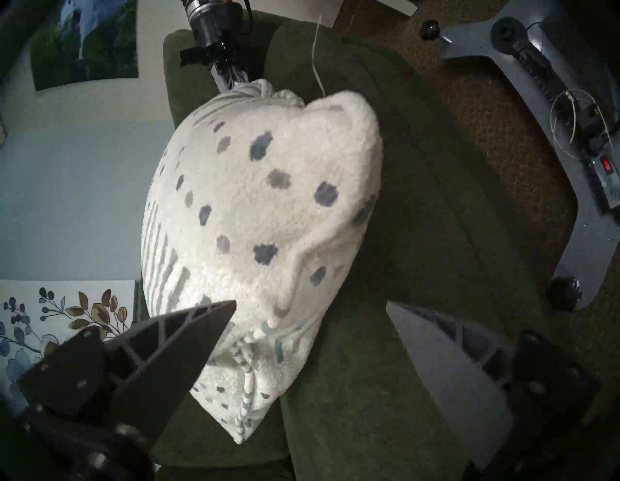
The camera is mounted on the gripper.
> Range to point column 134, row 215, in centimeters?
About 118.6 centimeters.
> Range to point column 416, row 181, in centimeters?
About 29.0 centimeters.
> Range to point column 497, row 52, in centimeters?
About 40.3 centimeters.
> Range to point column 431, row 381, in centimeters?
About 7.9 centimeters.
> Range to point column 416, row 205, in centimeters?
About 27.1 centimeters.
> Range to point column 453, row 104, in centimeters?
About 63.1 centimeters.
